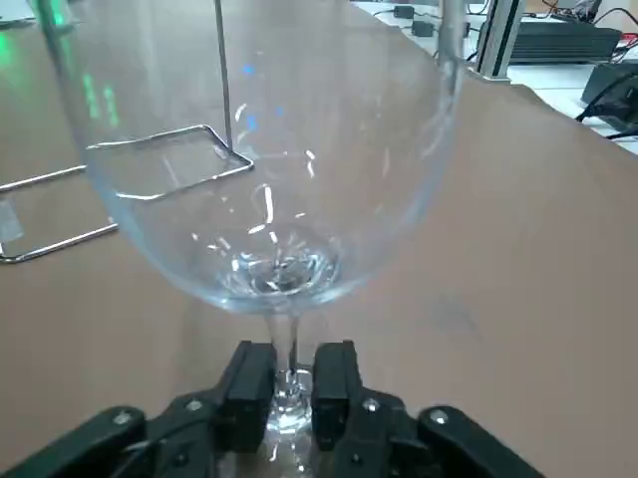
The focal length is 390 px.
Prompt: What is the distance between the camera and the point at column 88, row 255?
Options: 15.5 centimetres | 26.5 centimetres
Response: 26.5 centimetres

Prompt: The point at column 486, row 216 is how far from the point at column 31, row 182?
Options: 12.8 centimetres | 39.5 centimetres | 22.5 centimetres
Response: 39.5 centimetres

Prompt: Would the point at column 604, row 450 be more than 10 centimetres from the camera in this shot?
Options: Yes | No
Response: Yes

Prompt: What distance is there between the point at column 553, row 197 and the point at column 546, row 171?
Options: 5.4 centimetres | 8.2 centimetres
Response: 5.4 centimetres

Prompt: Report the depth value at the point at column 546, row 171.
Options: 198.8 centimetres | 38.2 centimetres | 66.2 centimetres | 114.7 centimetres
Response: 38.2 centimetres

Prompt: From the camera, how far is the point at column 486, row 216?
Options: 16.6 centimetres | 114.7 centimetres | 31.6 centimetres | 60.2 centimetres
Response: 31.6 centimetres

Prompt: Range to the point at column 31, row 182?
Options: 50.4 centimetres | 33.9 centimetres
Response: 33.9 centimetres

